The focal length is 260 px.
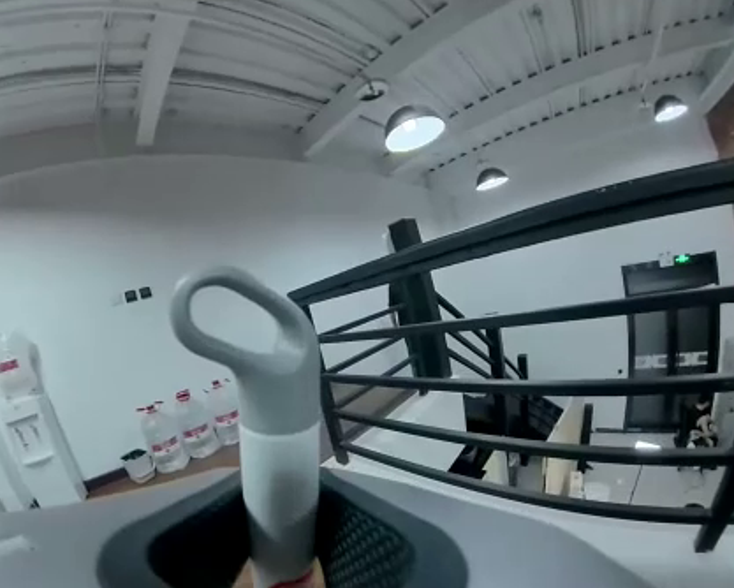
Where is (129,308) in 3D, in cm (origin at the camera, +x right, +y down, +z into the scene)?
(-182.7, 5.5, 154.4)

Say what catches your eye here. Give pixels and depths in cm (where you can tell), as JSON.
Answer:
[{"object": "railing", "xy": [578, 227]}, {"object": "handle", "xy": [278, 439]}, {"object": "bottles", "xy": [173, 435], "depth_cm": 142.4}]

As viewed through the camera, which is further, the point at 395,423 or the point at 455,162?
the point at 455,162

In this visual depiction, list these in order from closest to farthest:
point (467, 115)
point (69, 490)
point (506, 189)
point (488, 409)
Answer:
point (69, 490) → point (488, 409) → point (467, 115) → point (506, 189)

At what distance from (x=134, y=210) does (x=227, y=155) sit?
1162 mm

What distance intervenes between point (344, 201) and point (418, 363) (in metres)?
2.59

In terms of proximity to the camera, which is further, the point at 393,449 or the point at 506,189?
the point at 506,189

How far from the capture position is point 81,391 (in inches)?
44.59

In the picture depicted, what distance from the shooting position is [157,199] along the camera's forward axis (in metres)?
1.84

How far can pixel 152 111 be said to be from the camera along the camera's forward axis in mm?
1466

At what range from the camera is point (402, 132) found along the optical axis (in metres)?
2.17

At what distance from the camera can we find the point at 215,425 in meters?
1.72

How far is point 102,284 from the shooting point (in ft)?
4.64

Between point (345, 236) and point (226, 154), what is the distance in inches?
69.33

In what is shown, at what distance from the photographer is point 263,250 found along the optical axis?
8.450 ft

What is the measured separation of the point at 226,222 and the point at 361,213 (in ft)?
6.80

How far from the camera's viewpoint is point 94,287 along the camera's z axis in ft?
4.45

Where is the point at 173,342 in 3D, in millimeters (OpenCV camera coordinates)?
(-1569, 365, 1767)
